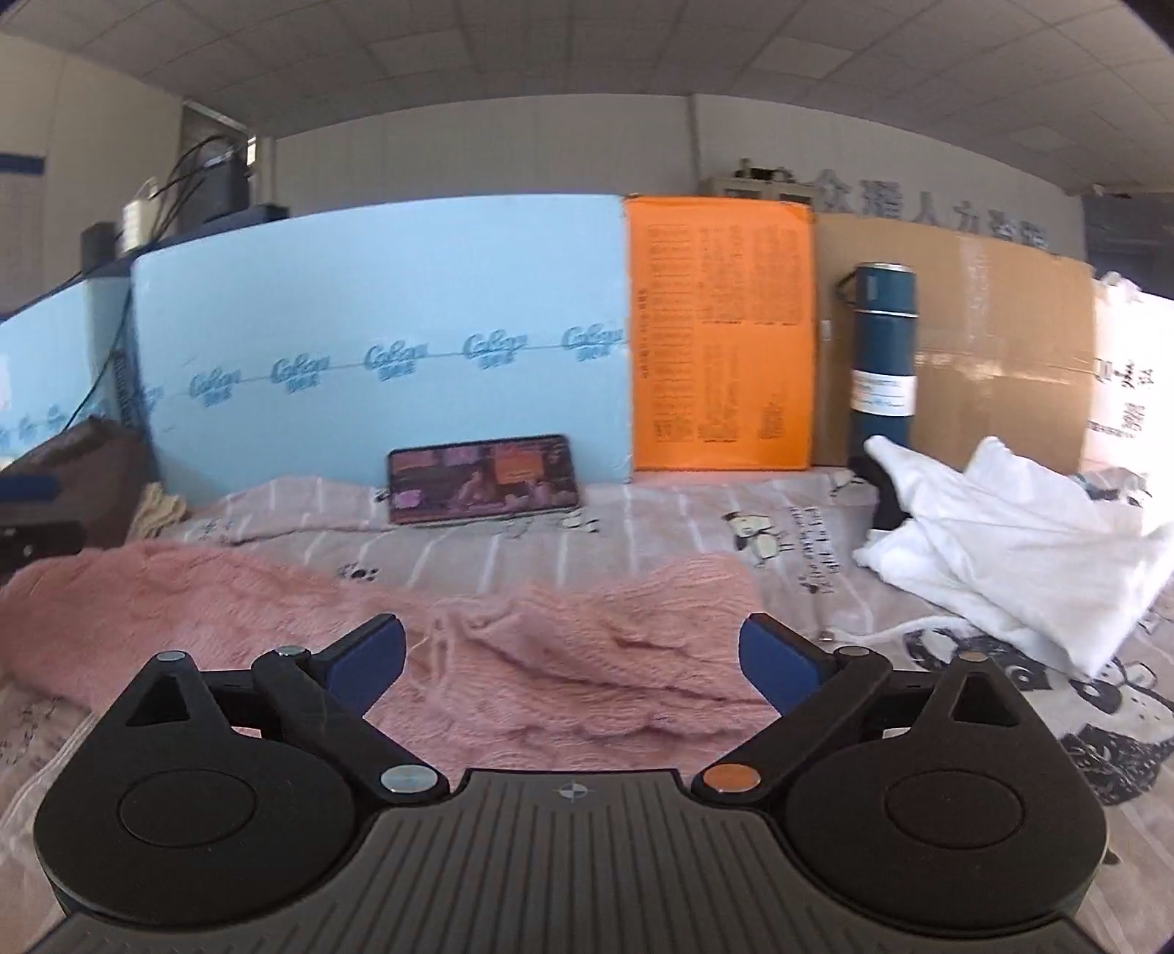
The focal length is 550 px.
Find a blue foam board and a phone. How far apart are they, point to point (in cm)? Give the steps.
Blue foam board: at (382, 353), depth ≈ 43.3 cm
Phone: at (481, 478), depth ≈ 45.5 cm
Difference in the image plane ≈ 13.4 cm
Depth difference = 45.5 − 43.3 = 2.2 cm
Total distance = √(difference in the image plane² + depth difference²) = √(13.4² + 2.2²) = 13.6 cm
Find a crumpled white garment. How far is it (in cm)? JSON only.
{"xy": [1013, 536], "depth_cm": 26.9}
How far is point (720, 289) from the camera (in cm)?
50.1
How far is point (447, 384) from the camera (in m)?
0.453
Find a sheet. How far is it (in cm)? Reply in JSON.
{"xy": [661, 529], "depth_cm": 36.4}
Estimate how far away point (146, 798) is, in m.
0.040
